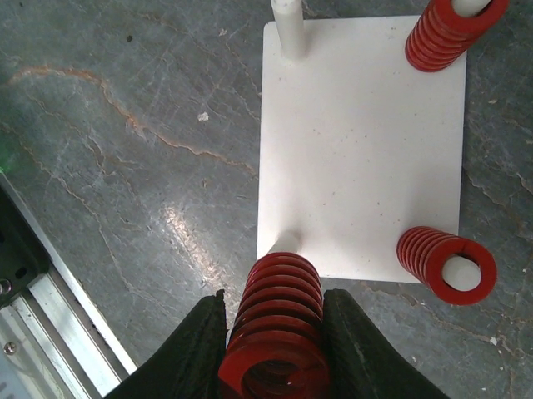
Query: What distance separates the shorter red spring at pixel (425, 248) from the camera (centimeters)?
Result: 15.7 centimeters
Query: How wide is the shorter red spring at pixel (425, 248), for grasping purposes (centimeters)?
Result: 2.7 centimeters
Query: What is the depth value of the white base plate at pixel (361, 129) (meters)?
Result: 0.200 meters
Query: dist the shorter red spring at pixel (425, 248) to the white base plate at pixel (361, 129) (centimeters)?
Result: 8.1 centimeters
